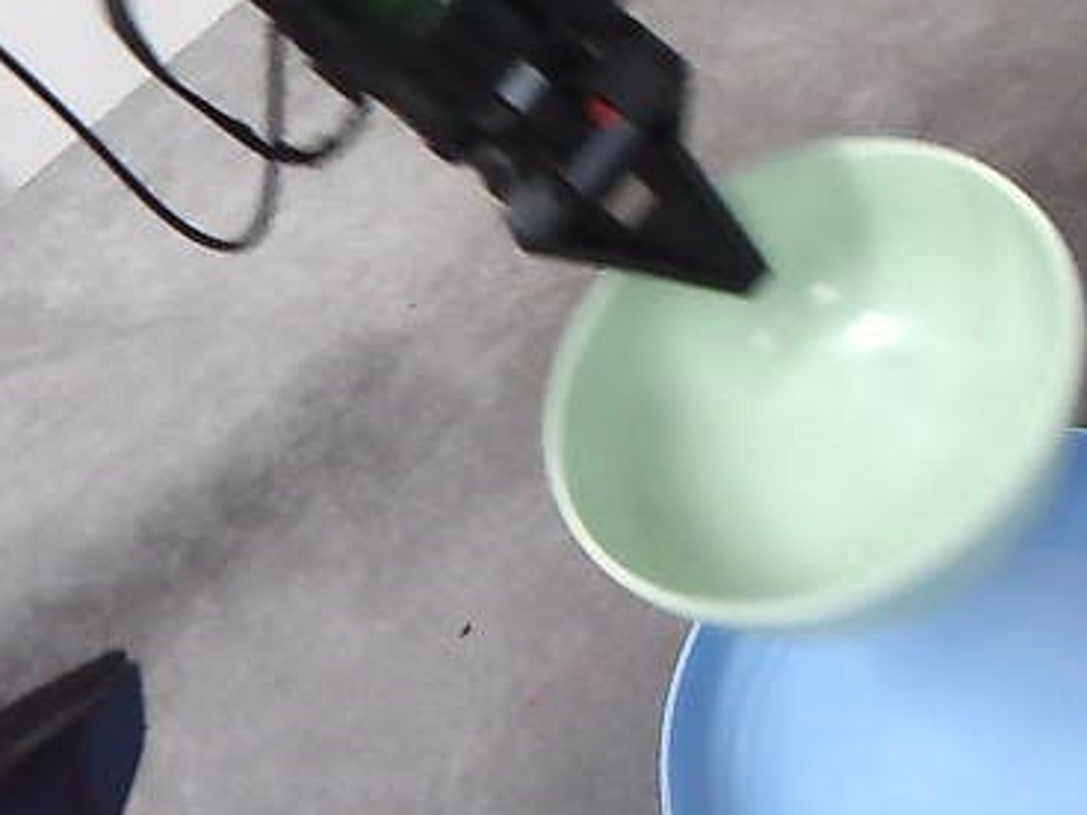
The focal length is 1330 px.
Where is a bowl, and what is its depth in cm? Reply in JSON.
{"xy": [793, 450], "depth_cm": 39.4}
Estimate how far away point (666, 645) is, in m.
0.447
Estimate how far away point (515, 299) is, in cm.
58.6
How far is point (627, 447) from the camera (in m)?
0.387
